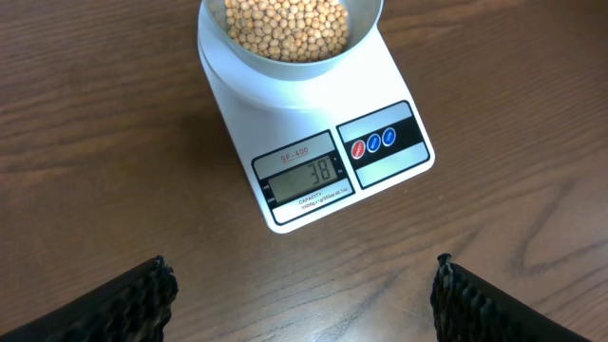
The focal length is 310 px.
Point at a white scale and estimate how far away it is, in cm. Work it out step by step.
Location: (328, 133)
Opposite edges: (227, 126), (392, 58)
Apparent size = sqrt((392 - 227)**2 + (126 - 58)**2) = 178 px
True size ~ 15.1 cm
Distance from the camera = focal length * true size / apparent size = 310 * 15.1 / 178 = 26.3 cm
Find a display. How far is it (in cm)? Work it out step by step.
Location: (311, 175)
Opposite edges: (272, 192), (332, 166)
Apparent size = sqrt((332 - 272)**2 + (192 - 166)**2) = 65 px
True size ~ 5.1 cm
Distance from the camera = focal length * true size / apparent size = 310 * 5.1 / 65 = 24.3 cm
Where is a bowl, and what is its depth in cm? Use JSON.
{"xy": [366, 15], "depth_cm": 21.6}
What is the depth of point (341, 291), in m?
0.24
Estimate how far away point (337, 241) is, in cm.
25.2
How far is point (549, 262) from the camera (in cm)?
26.9
